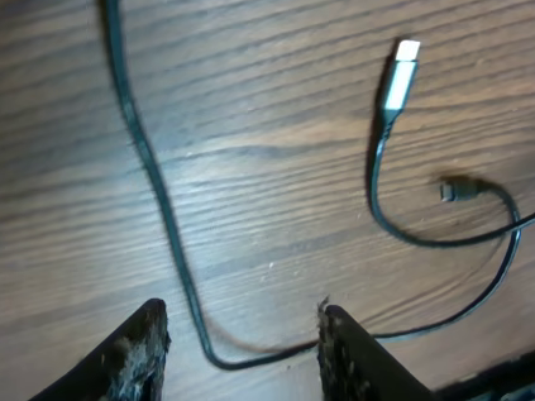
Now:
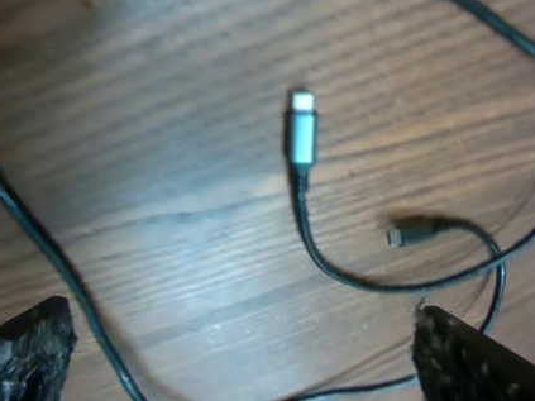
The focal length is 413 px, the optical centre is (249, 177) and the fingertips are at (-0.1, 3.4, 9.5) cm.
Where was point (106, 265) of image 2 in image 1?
[195, 191]
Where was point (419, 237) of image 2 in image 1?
[466, 195]
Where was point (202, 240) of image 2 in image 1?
[282, 177]
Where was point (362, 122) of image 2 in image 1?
[445, 78]
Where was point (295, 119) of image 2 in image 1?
[395, 66]
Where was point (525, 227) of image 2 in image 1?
out of view
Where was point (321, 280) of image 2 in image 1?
[370, 229]
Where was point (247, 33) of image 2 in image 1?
out of view
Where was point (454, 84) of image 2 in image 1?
[528, 52]
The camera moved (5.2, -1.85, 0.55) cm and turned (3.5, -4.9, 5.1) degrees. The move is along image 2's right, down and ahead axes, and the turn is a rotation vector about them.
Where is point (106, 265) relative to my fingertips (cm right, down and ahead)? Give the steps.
Match in image 1: (195, 191)
Lens distortion: small
Without the rotation = (195, 191) rotated by (-3.5, 4.9, -5.1) degrees = (233, 219)
Parallax in x = 233 - 106 = 127 px
Pixels from centre = 233 - 249 = -16 px
Depth = (focal length · move right - pixels from centre · move ahead) / parallax = (413 · 5.2 - (-16) · 0.55) / 127 = (2147.6 - (-8.8)) / 127 = 2156.4 / 127 = 17.0 cm
Right of the camera = (x - centre x) · depth / focal length = (106 - 249) · 17.0 / 413 = -5.9 cm
Down from the camera = (y - centre y) · depth / focal length = (265 - 177) · 17.0 / 413 = 3.6 cm
Offset = (right, down, depth) - fingertips = (-5.9, 3.6, 17.0) - (-0.1, 3.4, 9.5) = (-5.8, 0.2, 7.5) cm
Would closing now pinch that exact spot? no
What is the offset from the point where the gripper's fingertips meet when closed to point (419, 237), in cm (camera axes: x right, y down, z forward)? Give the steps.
Match in image 1: (466, 195)
Lens distortion: small
Without the rotation = (466, 195) rotated by (-3.5, 4.9, -5.1) degrees = (516, 200)
Parallax in x = 516 - 419 = 97 px
Pixels from centre = 516 - 249 = 267 px
Depth = (focal length · move right - pixels from centre · move ahead) / parallax = (413 · 5.2 - 267 · 0.55) / 97 = (2147.6 - 146.85) / 97 = 2000.75 / 97 = 20.6 cm
Right of the camera = (x - centre x) · depth / focal length = (419 - 249) · 20.6 / 413 = 8.5 cm
Down from the camera = (y - centre y) · depth / focal length = (237 - 177) · 20.6 / 413 = 3.0 cm
Offset = (right, down, depth) - fingertips = (8.5, 3.0, 20.6) - (-0.1, 3.4, 9.5) = (8.6, -0.4, 11.1) cm
Would closing now pinch that exact spot? no
